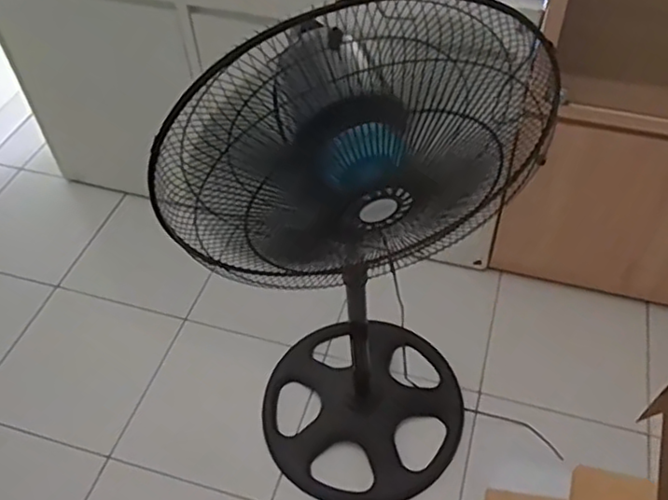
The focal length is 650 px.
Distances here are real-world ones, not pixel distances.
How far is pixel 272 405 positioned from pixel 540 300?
77.5 cm

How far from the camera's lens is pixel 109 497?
1.515 metres

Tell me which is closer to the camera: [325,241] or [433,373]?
[325,241]

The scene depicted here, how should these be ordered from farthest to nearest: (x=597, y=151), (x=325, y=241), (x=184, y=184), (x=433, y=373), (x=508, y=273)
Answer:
(x=508, y=273) → (x=433, y=373) → (x=597, y=151) → (x=325, y=241) → (x=184, y=184)

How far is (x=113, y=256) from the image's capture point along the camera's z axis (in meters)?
1.902

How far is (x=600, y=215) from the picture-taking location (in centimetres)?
158.7

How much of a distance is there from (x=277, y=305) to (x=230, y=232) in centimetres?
90.7

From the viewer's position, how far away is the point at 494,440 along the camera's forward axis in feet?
4.941

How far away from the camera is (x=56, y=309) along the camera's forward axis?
181.1cm

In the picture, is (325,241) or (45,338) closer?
(325,241)

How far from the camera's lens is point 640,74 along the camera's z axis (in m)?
1.348

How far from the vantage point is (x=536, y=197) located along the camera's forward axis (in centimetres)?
161.3

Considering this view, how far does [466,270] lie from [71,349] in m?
1.079

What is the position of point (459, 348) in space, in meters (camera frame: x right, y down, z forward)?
(0.325, 0.254, 1.668)

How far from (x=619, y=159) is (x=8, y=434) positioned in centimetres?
157.4

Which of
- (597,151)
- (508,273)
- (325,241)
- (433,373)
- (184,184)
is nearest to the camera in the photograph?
(184,184)

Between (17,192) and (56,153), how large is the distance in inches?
10.23

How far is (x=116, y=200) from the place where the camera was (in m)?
2.033

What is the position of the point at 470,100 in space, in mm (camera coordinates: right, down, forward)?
(182, -199, 853)

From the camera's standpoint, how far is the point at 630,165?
1.454 metres

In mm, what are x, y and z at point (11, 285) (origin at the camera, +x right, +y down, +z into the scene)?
(-954, 106, 1959)

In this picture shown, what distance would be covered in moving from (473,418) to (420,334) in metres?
0.245

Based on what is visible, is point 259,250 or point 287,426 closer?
point 259,250
